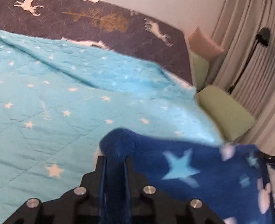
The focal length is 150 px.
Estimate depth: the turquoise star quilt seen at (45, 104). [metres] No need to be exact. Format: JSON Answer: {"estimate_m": 0.28}
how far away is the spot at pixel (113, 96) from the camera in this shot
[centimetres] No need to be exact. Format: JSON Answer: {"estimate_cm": 43}
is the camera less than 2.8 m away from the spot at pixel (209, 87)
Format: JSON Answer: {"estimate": true}
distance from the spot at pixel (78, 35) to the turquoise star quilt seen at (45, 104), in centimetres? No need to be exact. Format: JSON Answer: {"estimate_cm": 63}
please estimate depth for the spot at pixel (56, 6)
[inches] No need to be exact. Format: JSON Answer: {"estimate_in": 28}
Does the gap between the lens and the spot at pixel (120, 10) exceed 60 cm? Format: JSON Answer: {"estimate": true}
